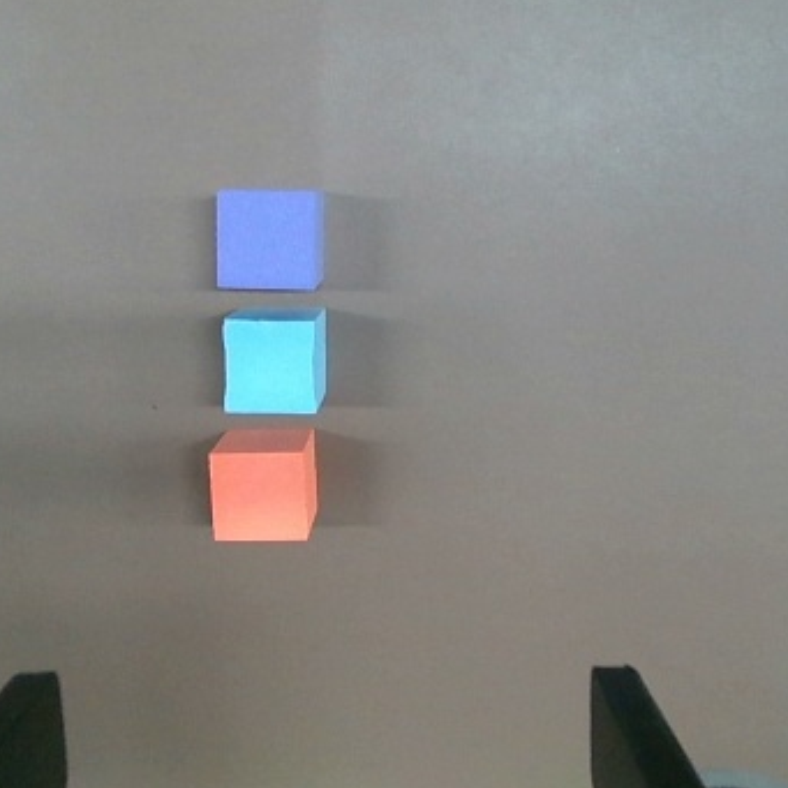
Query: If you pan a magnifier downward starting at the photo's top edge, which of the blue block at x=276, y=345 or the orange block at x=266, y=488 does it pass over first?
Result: the blue block
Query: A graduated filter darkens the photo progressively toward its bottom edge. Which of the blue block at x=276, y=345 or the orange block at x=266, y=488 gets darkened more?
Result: the orange block
